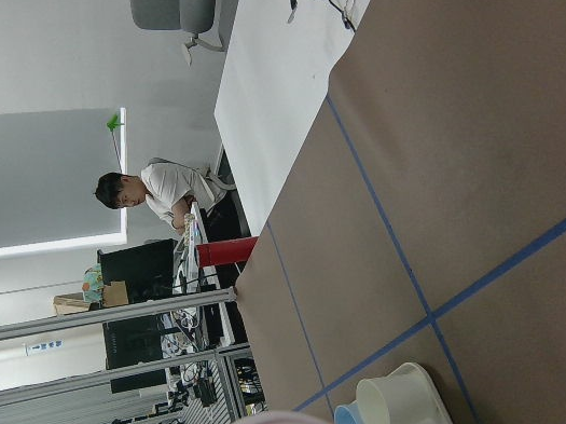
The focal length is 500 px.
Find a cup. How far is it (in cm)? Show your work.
Pixel: (394, 402)
Opposite edges: (361, 414), (428, 388)
Apparent size = √((428 - 361)² + (414 - 388)²) = 72 px
True size ≈ 9.7 cm
Distance from the camera = focal length × true size / apparent size = 500 × 9.7 / 72 = 67.4 cm
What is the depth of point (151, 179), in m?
2.653
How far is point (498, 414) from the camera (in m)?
0.558
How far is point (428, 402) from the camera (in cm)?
64.8
